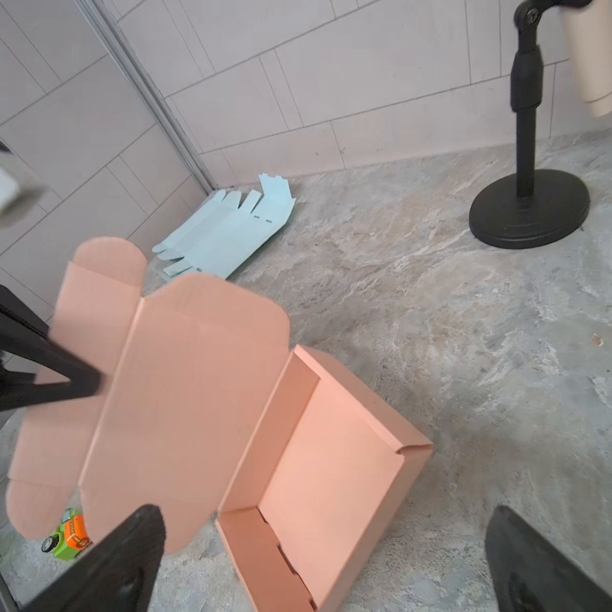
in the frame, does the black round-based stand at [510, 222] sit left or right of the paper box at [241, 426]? right
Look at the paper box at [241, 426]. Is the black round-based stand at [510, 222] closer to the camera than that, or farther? farther
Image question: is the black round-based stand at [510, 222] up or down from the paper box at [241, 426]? up
